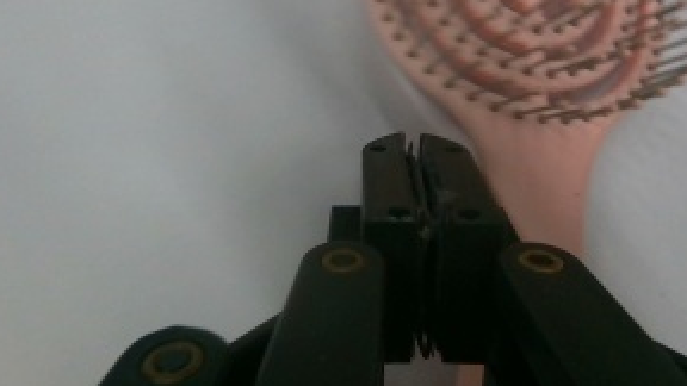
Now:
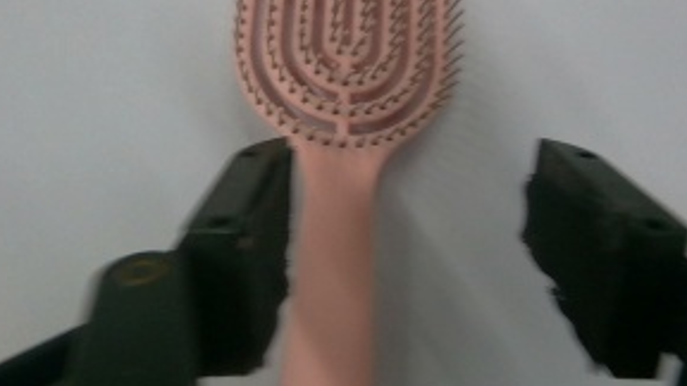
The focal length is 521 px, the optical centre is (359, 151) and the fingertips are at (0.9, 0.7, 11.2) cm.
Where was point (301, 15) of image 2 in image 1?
out of view
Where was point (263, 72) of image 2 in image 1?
[416, 12]
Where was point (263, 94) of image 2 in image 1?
[417, 43]
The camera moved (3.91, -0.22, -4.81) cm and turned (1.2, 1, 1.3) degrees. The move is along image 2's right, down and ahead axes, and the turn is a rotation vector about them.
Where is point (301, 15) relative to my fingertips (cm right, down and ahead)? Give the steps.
Same point in image 1: out of view, so can't triangulate
Depth ≈ 16.7 cm
Right of the camera = (x - centre x) * depth / focal length = (301 - 359) * 16.7 / 521 = -1.9 cm
Down from the camera = (y - centre y) * depth / focal length = (15 - 151) * 16.7 / 521 = -4.4 cm
From the fingertips = (right, down, depth) - fingertips = (-1.9, -4.4, 16.7) - (0.9, 0.7, 11.2) = (-2.8, -5.1, 5.5) cm
Between the fingers? no
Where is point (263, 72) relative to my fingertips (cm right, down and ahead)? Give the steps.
Same point in image 1: (416, 12)
Lens distortion: small
Without the rotation = (416, 12) rotated by (-1.2, -1, -1.3) degrees = (404, 23)
Parallax in x = 404 - 263 = 141 px
Pixels from centre = 404 - 359 = 45 px
Depth = (focal length * move right - pixels from centre * move ahead) / parallax = (521 * 3.91 - 45 * (-4.81)) / 141 = (2037.11 - (-216.45)) / 141 = 2253.56 / 141 = 16.0 cm
Right of the camera = (x - centre x) * depth / focal length = (263 - 359) * 16.0 / 521 = -2.9 cm
Down from the camera = (y - centre y) * depth / focal length = (72 - 151) * 16.0 / 521 = -2.4 cm
From the fingertips = (right, down, depth) - fingertips = (-2.9, -2.4, 16.0) - (0.9, 0.7, 11.2) = (-3.8, -3.1, 4.8) cm
Between the fingers? no
